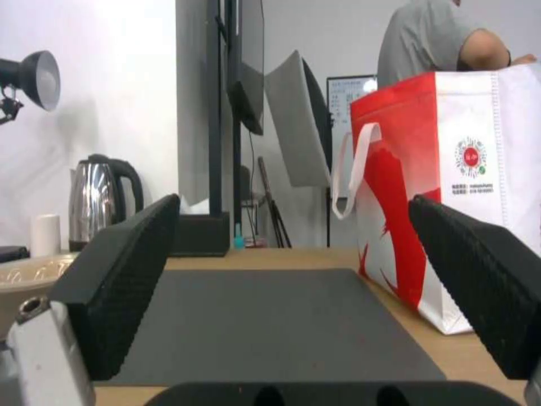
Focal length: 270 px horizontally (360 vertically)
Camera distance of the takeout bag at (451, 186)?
39.2 centimetres
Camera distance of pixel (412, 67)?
105.9 centimetres
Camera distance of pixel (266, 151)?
315.9 centimetres
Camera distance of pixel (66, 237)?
94.3 centimetres
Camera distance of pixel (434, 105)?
39.6 centimetres
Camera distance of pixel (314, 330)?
41.4 centimetres
